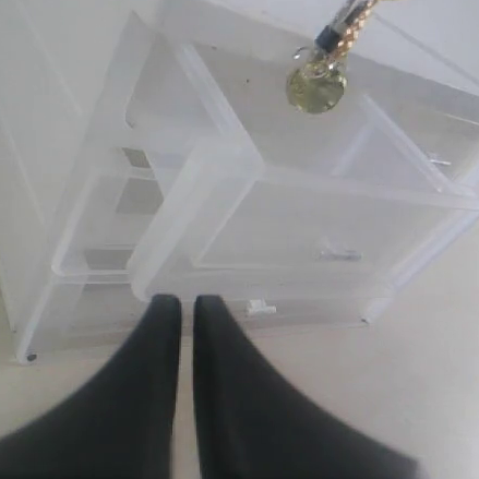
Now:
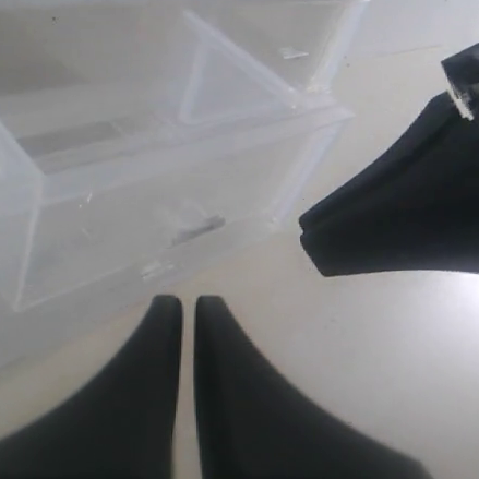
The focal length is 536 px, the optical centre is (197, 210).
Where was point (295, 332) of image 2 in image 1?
[374, 414]
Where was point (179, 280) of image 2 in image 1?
[277, 331]
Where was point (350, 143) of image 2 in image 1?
[466, 270]
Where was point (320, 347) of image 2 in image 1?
[396, 436]
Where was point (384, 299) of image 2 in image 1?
[470, 419]
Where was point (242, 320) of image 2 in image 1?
[327, 385]
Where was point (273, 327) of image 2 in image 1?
[354, 402]
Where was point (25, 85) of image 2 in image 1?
hidden
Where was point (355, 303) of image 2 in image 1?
[439, 412]
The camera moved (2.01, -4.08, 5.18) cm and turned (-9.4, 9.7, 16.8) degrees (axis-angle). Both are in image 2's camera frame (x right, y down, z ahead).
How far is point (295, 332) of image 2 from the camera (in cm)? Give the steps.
In image 1: (374, 414)
Lens distortion: small
Without the rotation = (374, 414) rotated by (9.4, -9.7, -16.8) degrees = (308, 271)
Disparity in y = 271 - 332 = -61 px
Pixels from centre = 271 - 210 = 61 px
Depth = (focal length · move down - pixels from centre · move ahead) / disparity = (536 · (-4.08) - 61 · 5.18) / (-61) = (-2186.88 - 315.98) / (-61) = -2502.86 / (-61) = 41.0 cm
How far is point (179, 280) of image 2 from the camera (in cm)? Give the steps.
In image 1: (277, 331)
Lens distortion: small
Without the rotation = (277, 331) rotated by (9.4, -9.7, -16.8) degrees = (204, 227)
Disparity in y = 227 - 280 = -53 px
Pixels from centre = 227 - 210 = 17 px
Depth = (focal length · move down - pixels from centre · move ahead) / disparity = (536 · (-4.08) - 17 · 5.18) / (-53) = (-2186.88 - 88.06) / (-53) = -2274.94 / (-53) = 42.9 cm
